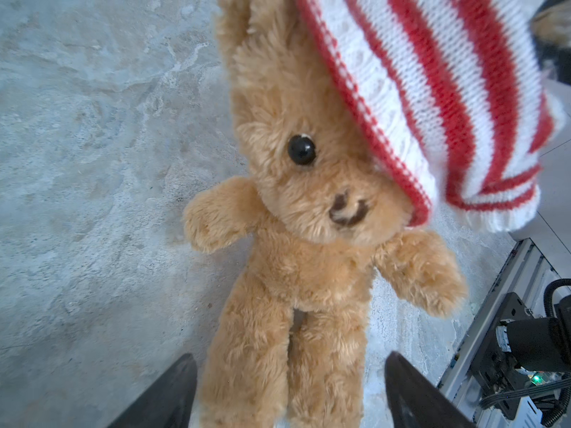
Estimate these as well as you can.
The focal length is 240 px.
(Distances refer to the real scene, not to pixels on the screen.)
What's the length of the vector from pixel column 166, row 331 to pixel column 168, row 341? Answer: 8mm
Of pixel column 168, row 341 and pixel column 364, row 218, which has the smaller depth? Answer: Pixel column 364, row 218
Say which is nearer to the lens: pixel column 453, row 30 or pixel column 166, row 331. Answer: Pixel column 453, row 30
